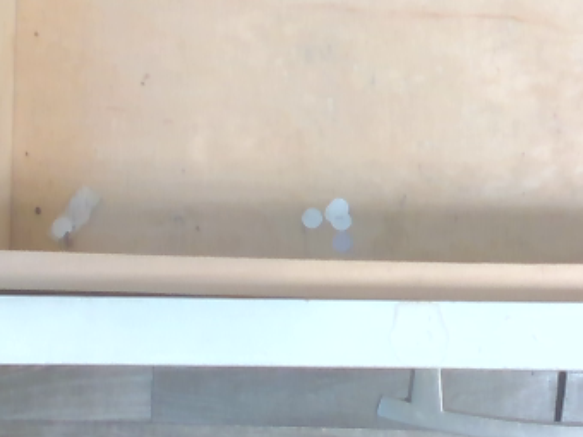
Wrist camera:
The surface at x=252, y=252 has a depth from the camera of 16.0 inches.
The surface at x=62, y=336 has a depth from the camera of 11.9 inches.
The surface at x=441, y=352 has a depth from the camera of 11.8 inches.
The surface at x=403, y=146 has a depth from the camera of 16.1 inches.
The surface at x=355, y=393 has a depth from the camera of 43.4 inches.
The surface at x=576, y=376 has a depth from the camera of 43.2 inches.
